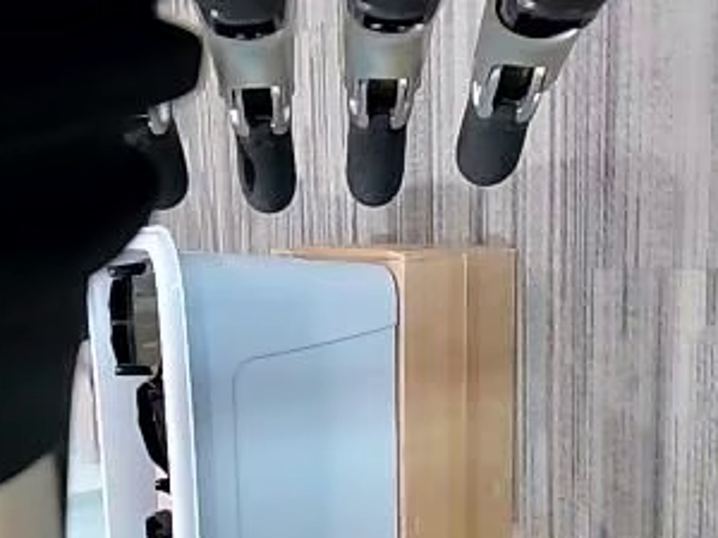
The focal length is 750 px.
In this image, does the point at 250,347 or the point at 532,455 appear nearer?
the point at 250,347

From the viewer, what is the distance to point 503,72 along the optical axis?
5.30 inches

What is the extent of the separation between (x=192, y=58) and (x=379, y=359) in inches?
29.47

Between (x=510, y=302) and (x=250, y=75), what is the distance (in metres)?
0.75

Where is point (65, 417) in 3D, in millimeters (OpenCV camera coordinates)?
(-26, 13, 66)

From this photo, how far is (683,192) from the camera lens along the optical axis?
27.10 inches

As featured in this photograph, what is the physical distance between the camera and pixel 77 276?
60 millimetres

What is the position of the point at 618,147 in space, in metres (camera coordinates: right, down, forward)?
(0.247, -0.116, 0.740)

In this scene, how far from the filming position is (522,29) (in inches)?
4.69

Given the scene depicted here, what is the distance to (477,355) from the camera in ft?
2.80

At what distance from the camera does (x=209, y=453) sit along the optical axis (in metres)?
0.71

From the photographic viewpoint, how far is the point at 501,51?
12.9cm

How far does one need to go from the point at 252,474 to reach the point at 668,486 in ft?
1.32

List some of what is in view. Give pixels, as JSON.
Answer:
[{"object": "box", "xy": [293, 462]}]

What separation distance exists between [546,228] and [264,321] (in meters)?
0.32

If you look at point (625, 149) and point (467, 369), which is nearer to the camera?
point (625, 149)

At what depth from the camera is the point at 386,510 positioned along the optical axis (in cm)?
82.6
